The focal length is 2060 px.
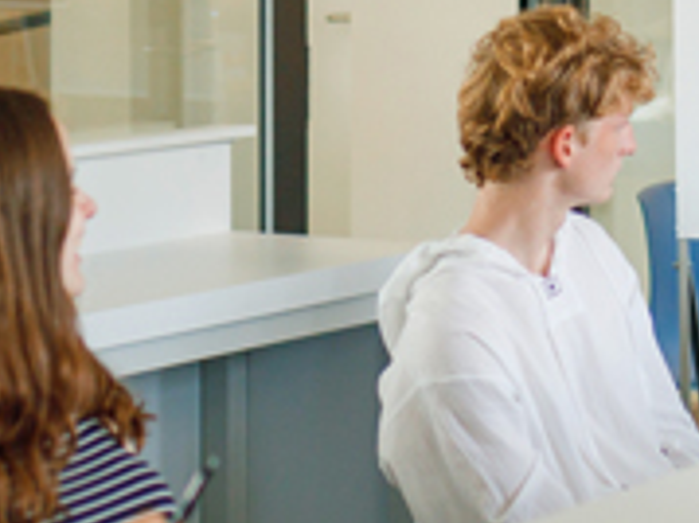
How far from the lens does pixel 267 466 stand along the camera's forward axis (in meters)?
4.22

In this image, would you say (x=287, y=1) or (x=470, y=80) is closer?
(x=470, y=80)

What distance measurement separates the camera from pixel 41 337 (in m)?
1.86

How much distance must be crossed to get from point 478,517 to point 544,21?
0.71 metres

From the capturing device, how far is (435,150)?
6.01m

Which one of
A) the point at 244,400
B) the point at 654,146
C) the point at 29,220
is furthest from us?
the point at 654,146

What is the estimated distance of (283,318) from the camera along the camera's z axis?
12.9 ft

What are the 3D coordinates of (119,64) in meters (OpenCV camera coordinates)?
(-0.49, -0.43, 4.59)

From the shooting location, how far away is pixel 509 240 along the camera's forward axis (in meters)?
2.70

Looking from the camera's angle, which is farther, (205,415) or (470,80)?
(205,415)

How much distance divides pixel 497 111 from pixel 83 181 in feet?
5.59

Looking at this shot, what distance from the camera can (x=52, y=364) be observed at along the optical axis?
1883 mm

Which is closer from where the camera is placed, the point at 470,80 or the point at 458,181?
the point at 470,80

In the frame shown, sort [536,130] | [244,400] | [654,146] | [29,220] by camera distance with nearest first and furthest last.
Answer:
[29,220], [536,130], [244,400], [654,146]

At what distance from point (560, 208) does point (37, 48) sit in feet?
6.36

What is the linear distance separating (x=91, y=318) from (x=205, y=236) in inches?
45.0

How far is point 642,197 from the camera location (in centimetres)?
448

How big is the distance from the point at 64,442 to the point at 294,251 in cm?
236

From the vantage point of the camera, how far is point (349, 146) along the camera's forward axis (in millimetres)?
6129

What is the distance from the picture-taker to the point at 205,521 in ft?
14.0

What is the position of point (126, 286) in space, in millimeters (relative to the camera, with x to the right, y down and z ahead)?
(-394, 44, 3846)

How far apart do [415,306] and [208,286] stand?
1.28 meters

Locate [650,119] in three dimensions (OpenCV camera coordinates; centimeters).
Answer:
(82, -39, 559)
